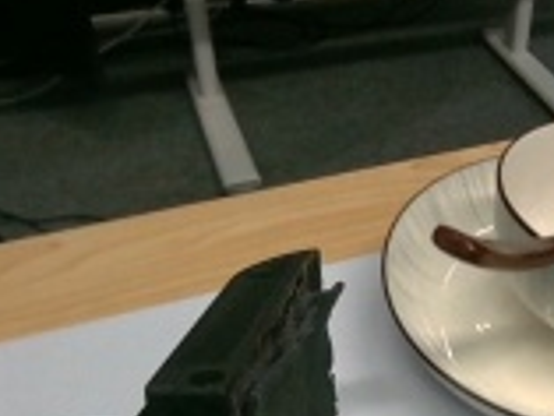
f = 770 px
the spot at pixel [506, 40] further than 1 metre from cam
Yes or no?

Yes.

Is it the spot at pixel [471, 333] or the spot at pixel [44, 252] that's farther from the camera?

The spot at pixel [44, 252].

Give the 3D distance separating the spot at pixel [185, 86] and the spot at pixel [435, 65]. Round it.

0.6 metres.

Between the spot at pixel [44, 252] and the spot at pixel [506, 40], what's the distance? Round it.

1.6 metres.

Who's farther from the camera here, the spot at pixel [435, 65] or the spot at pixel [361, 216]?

The spot at pixel [435, 65].

